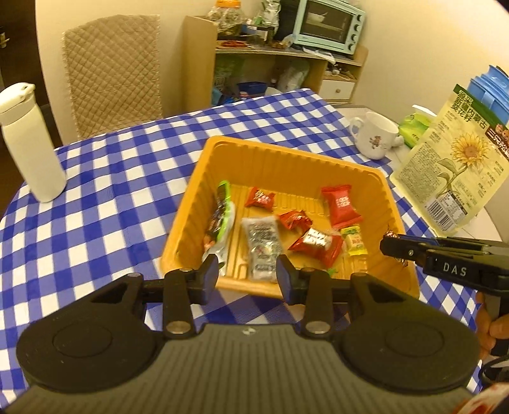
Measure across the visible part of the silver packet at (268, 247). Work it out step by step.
Physical size ≈ 4.0 cm
Edges: (248, 251), (281, 246)
Size in pixels = √((281 - 248)² + (251 - 246)²) = 33 px
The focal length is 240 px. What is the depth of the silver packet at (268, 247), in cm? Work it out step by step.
Distance from the camera = focal length × physical size / size in pixels = 240 × 4.0 / 33 = 29.1 cm
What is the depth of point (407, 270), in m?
0.22
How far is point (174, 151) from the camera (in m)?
0.39
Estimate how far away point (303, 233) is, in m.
0.31
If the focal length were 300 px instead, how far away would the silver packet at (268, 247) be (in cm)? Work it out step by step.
Distance from the camera = focal length × physical size / size in pixels = 300 × 4.0 / 33 = 36.4 cm
